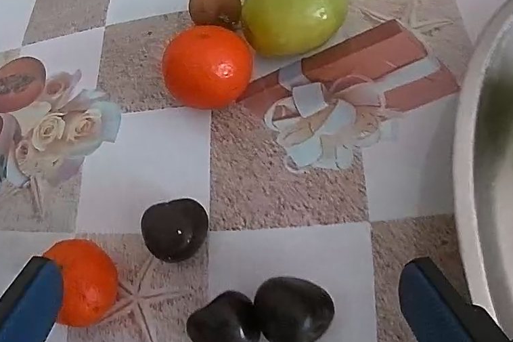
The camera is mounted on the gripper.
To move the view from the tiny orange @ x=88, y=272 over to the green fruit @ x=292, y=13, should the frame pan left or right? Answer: Right
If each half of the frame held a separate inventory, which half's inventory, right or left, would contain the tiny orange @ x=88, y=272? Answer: Left
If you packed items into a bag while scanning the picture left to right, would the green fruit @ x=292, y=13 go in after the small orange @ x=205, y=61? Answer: Yes
